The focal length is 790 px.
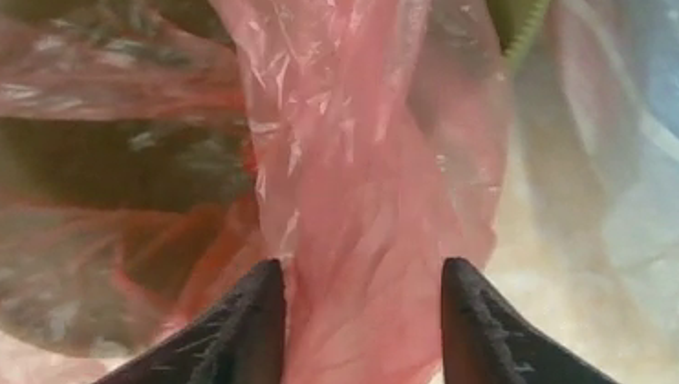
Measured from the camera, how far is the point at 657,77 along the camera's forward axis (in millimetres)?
336

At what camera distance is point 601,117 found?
0.39m

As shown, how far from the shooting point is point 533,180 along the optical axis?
20.81 inches

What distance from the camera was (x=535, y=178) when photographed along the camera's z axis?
52.9cm

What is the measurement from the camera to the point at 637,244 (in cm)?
38.4

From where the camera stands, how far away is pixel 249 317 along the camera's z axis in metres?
0.11
